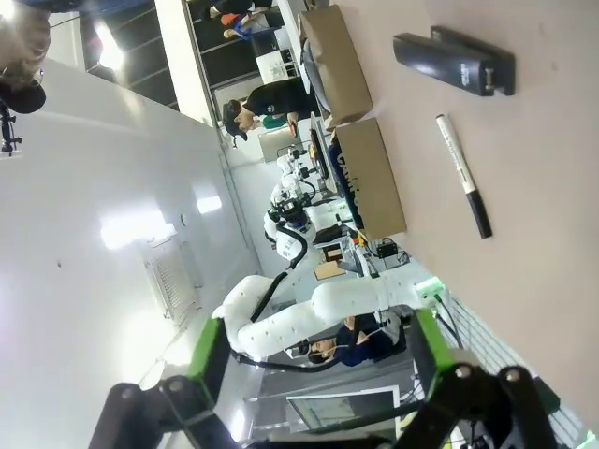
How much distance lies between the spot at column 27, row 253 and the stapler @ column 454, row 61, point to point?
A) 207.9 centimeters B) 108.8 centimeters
A)
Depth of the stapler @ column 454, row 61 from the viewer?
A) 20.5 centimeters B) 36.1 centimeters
A)
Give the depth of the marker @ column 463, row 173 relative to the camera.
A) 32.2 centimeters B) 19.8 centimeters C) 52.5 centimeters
A)
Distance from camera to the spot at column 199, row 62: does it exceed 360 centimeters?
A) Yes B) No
A)
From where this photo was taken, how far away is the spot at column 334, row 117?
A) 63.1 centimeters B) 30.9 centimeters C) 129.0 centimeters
A)
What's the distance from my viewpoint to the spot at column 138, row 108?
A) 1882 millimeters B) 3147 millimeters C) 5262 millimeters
B)
